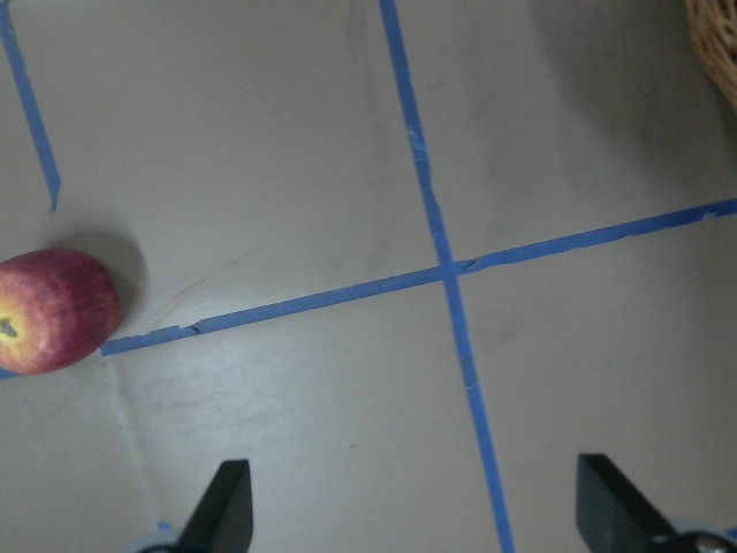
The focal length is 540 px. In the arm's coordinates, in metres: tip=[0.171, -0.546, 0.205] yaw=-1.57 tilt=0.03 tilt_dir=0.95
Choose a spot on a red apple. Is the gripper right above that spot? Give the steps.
Red apple: pixel (60, 305)
Going straight down, the gripper lands at: (395, 330)
Gap right in the image ≈ -0.198 m
Gap up in the image ≈ 0.030 m
Image right, in the arm's axes = (cos(yaw), sin(yaw)) = (cos(-1.57), sin(-1.57)) = (0.001, -1.000)
Image up, in the arm's axes = (-sin(yaw), cos(yaw)) = (1.000, 0.001)
Move = gap right × image right + gap up × image up = -0.198 × (0.001, -1.000) + 0.030 × (1.000, 0.001) = (0.030, 0.198) m
Goal = tip + move = (0.171, -0.546) + (0.030, 0.198) = (0.201, -0.348) m
Length of the move = √(0.030² + 0.198²) = 0.200 m
Lined up (within 0.02 m)? 0.200 ≥ 0.02, so no
